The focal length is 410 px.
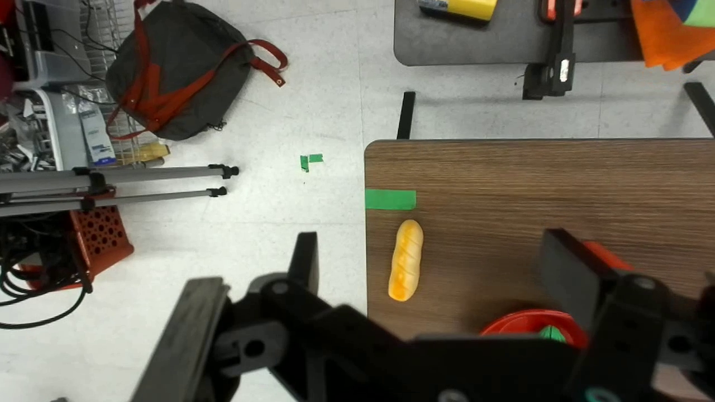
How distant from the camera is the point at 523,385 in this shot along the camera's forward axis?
7.8 cm

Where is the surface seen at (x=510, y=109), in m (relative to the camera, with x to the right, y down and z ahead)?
(0.399, -0.245, 1.077)

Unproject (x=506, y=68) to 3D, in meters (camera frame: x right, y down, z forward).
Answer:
(0.381, -0.344, 1.053)

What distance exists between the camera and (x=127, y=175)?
1.046 meters

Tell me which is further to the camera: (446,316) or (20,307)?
(20,307)

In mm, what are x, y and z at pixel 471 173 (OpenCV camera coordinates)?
(127, -32, 460)

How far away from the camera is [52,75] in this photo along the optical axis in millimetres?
1117

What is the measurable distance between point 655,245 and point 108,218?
5.056ft

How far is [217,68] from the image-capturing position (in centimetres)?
115.2

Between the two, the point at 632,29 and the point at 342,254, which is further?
the point at 342,254

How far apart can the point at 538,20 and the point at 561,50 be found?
51mm

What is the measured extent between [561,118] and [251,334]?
1125mm

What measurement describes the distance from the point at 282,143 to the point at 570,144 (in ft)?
3.135

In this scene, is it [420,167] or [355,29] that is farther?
[355,29]

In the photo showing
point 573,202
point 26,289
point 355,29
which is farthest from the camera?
point 26,289

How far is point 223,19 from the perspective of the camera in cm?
120.0

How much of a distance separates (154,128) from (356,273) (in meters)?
0.741

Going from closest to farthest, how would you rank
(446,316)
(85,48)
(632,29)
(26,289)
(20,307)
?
(632,29)
(446,316)
(85,48)
(26,289)
(20,307)

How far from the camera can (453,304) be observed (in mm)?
502

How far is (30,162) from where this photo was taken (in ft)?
3.916

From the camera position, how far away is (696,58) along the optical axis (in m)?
0.383

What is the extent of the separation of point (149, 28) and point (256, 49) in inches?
11.64

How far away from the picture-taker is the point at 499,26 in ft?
1.371
